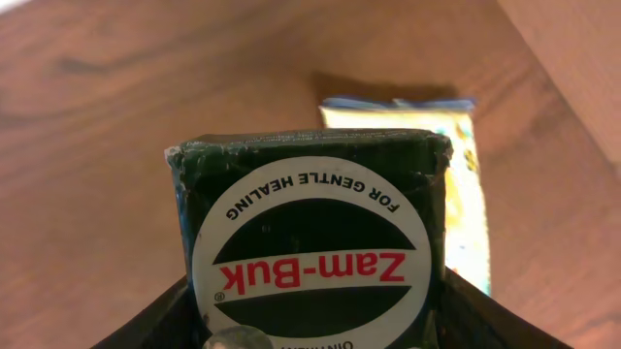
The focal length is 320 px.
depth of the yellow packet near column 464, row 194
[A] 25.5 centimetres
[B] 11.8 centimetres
[A] 25.5 centimetres
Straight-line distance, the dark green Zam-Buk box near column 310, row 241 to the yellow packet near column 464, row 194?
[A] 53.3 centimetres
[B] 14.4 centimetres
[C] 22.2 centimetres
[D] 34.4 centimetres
[C] 22.2 centimetres
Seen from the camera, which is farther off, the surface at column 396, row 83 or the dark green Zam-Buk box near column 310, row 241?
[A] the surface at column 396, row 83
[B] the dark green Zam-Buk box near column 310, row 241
[A] the surface at column 396, row 83
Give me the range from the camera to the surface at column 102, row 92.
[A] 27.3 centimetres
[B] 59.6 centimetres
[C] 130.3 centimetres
[A] 27.3 centimetres
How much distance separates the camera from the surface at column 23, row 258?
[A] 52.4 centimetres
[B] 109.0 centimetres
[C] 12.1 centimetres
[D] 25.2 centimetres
[D] 25.2 centimetres
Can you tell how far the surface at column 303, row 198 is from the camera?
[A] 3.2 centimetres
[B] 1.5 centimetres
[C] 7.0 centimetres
[C] 7.0 centimetres
